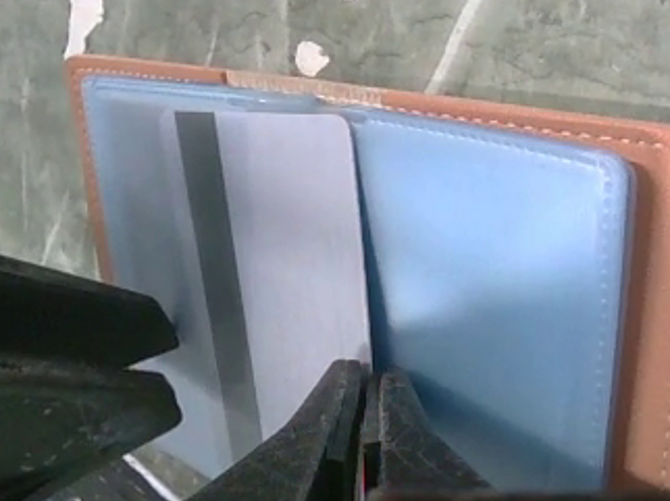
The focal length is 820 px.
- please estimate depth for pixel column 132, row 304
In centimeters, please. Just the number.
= 18.1
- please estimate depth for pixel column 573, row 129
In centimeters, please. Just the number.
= 11.0
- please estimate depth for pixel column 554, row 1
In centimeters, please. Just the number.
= 11.3
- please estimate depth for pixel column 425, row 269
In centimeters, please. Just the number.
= 13.1
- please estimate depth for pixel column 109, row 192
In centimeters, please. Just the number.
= 19.7
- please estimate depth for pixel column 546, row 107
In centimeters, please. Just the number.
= 11.8
